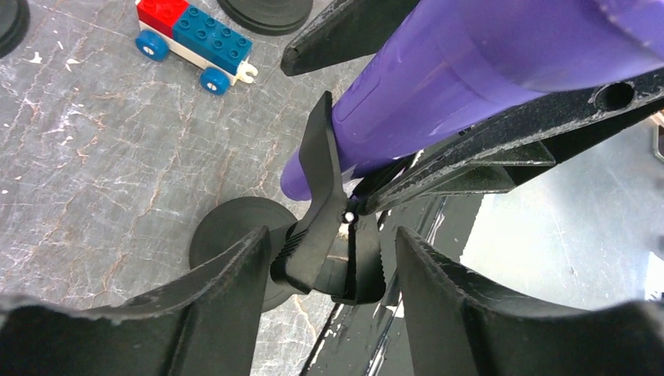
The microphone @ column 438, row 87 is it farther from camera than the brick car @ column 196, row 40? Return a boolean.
False

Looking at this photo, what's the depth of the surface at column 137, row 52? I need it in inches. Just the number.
12.7

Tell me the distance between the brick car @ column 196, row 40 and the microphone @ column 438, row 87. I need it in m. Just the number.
0.286

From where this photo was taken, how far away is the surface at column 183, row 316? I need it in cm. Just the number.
6.2

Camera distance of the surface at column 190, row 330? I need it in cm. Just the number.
6.5

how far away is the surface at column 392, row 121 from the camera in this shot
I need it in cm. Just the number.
10.4

